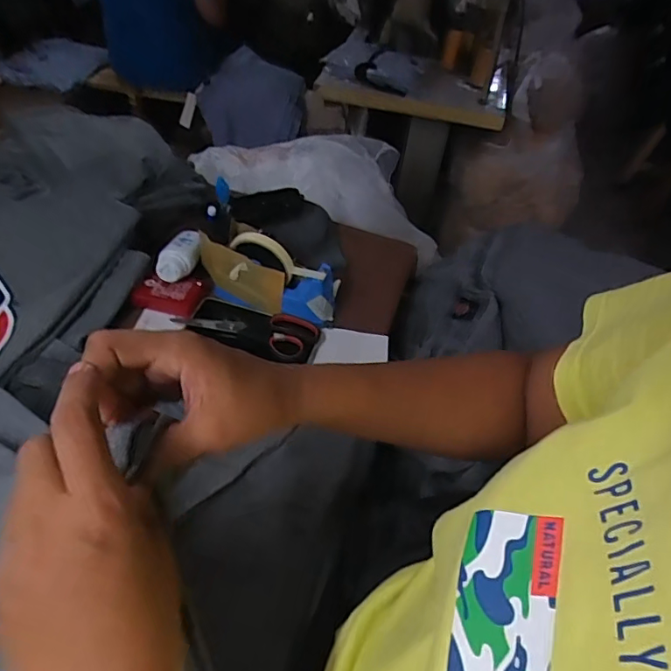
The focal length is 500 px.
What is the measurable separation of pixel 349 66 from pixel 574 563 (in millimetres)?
1426

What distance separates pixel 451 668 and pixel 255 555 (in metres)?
0.310

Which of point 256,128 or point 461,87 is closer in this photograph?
point 461,87

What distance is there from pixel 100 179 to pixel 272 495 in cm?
50.4

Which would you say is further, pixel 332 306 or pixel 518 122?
pixel 518 122

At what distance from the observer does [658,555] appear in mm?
170

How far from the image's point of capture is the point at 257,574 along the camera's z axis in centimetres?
46.9

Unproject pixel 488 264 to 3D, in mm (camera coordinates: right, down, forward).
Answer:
(222, -103, 728)

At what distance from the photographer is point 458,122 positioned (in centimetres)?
132.8

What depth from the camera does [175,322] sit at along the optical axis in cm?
64.4

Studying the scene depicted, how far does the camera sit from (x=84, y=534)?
0.615ft

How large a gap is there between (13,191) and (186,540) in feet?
1.631

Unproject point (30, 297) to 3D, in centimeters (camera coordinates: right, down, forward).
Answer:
(-36.4, -4.6, 59.9)

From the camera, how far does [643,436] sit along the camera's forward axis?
20.9cm

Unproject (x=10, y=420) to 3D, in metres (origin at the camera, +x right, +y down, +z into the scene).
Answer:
(-0.282, 0.073, 0.437)

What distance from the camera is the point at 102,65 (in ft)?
6.003

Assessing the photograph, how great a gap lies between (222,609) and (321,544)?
0.104 m

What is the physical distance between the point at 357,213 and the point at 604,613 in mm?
838

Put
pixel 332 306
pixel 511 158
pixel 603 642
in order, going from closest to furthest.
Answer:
1. pixel 603 642
2. pixel 332 306
3. pixel 511 158

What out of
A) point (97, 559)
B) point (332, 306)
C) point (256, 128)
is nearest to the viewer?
point (97, 559)

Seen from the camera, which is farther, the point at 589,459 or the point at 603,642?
the point at 589,459

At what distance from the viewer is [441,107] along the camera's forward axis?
1.294 m

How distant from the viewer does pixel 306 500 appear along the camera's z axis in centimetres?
49.4
